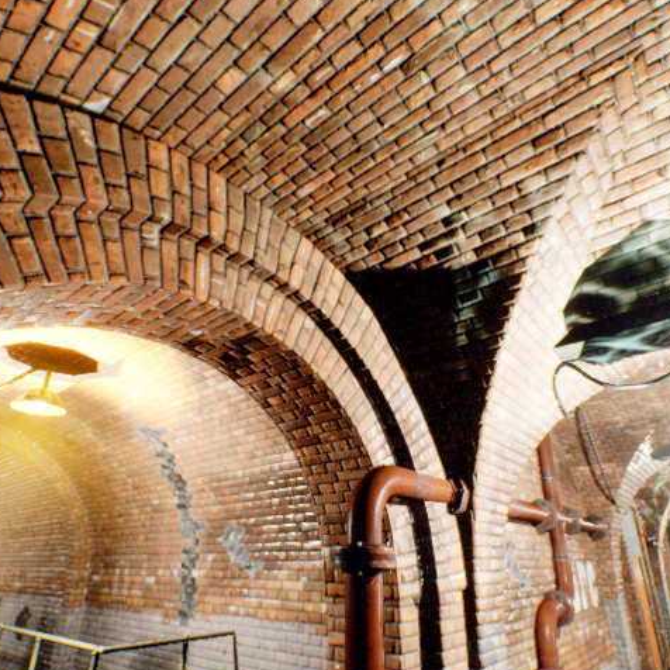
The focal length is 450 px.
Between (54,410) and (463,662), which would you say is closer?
(463,662)

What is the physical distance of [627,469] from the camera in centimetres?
654

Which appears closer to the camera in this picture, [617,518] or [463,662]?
[463,662]

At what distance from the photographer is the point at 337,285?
3.15m

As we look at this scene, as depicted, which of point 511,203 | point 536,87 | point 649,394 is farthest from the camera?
point 649,394

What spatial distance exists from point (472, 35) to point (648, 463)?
7746 mm

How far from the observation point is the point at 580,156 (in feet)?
7.78

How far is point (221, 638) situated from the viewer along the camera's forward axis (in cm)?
483

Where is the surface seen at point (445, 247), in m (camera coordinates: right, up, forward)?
(0.73, 0.56, 2.95)

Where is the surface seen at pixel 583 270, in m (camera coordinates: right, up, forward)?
(1.72, 0.43, 3.06)

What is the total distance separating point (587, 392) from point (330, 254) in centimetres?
302

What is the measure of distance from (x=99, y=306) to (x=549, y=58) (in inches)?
95.4

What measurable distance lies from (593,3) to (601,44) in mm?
186

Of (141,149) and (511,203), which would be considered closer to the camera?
(141,149)

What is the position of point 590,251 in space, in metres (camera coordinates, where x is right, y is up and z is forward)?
(1.69, 0.54, 2.93)

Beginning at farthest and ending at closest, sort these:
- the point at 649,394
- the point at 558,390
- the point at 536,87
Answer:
the point at 649,394 > the point at 558,390 > the point at 536,87

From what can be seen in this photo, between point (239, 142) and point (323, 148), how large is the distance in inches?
17.3

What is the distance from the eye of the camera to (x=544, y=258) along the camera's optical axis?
2836 millimetres

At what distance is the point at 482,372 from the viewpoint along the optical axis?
330 cm

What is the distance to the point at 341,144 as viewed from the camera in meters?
2.51

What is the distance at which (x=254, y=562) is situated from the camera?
4.85 metres

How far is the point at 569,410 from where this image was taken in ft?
14.2

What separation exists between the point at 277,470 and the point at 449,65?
3867 millimetres
